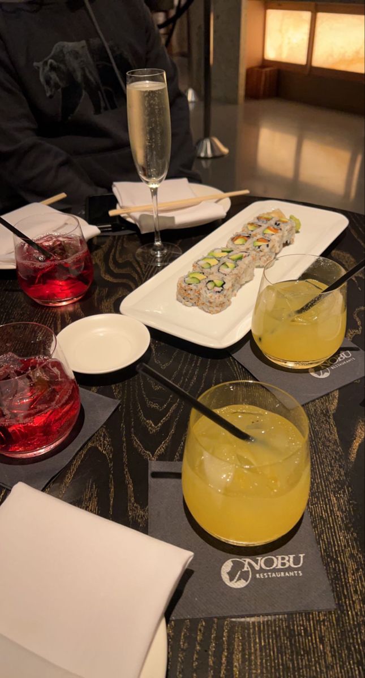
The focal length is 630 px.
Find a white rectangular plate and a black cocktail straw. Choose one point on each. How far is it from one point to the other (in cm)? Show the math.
White rectangular plate: at (241, 305), depth ≈ 68.7 cm
Black cocktail straw: at (194, 402), depth ≈ 42.4 cm
Offset across the image ≈ 9.7 cm
Depth offset = 68.7 - 42.4 = 26.3 cm
Total distance = √(offset across the image² + depth offset²) = √(9.7² + 26.3²) = 28.0 cm
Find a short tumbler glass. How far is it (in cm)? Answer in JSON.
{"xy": [247, 468], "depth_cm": 41.1}
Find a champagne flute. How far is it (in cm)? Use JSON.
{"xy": [151, 147], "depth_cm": 75.0}
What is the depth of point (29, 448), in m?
0.514
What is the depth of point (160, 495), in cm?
48.6
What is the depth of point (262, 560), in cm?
44.4
